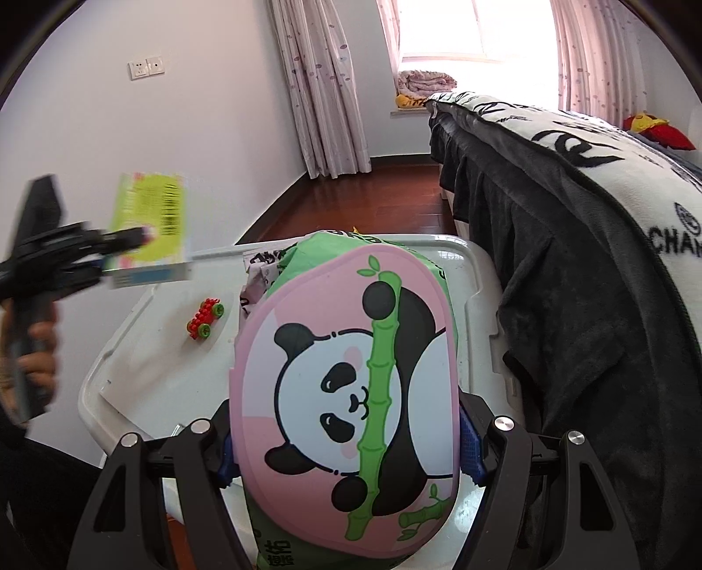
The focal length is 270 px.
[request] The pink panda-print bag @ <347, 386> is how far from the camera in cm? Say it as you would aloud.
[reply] seven centimetres
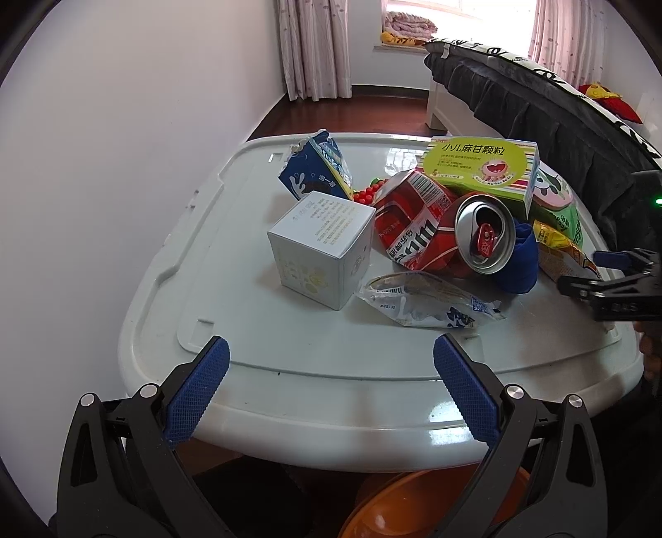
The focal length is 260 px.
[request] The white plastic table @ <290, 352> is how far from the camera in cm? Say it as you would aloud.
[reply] eighteen centimetres
